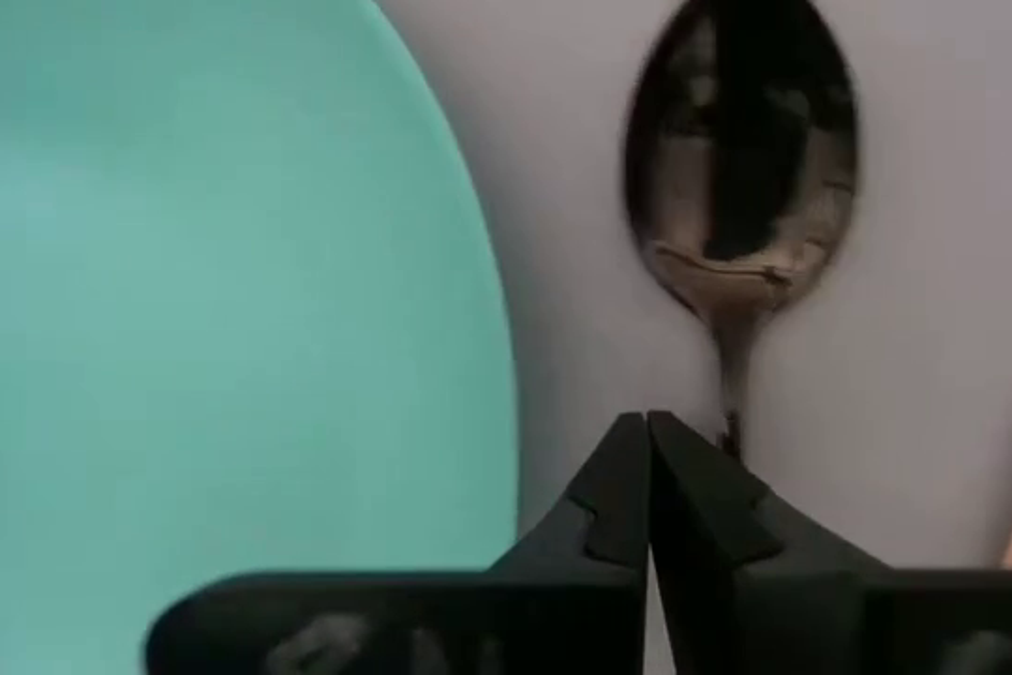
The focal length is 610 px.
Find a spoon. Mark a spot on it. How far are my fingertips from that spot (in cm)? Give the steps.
Where the fingertips would meet: at (652, 441), depth ≈ 10.9 cm
Spoon: at (743, 128), depth ≈ 10.2 cm
Ahead = object depth − fingertip depth = 10.2 − 10.9 = -0.7 cm
Right of the fingertips ≈ 1.5 cm
Down from the fingertips ≈ -5.4 cm
Distance = √(ahead² + right² + down²) = √((-0.7)² + 1.5² + (-5.4)²) = 5.6 cm
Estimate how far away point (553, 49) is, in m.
0.12
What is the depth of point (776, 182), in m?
0.10
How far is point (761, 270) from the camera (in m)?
0.10
